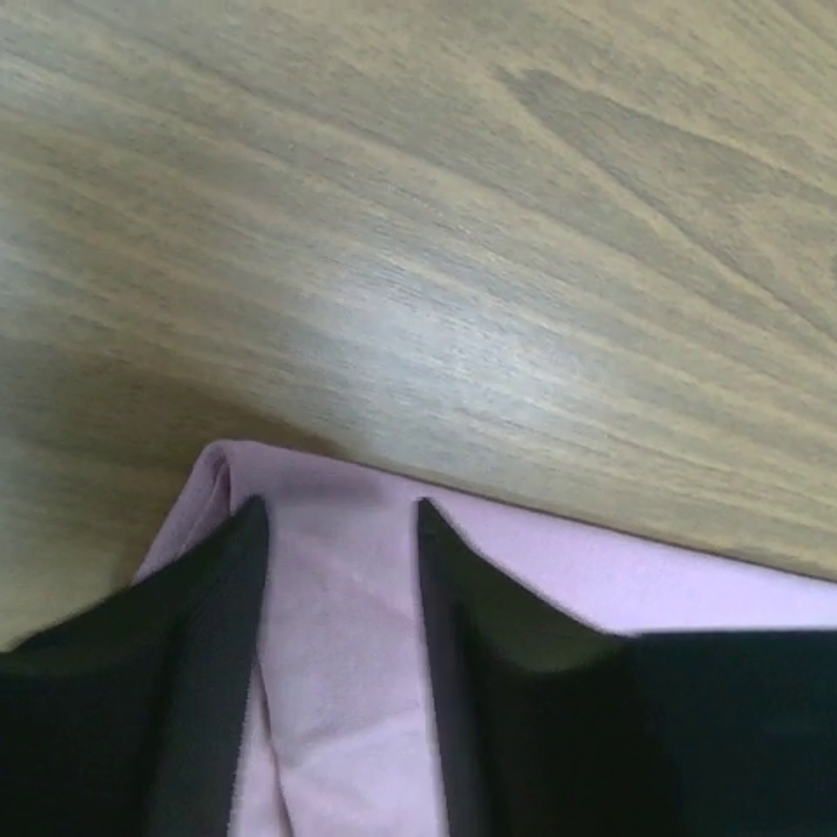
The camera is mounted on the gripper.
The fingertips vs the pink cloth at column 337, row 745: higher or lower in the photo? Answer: Higher.
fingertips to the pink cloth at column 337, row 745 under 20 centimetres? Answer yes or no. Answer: Yes.
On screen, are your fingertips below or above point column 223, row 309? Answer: Below.
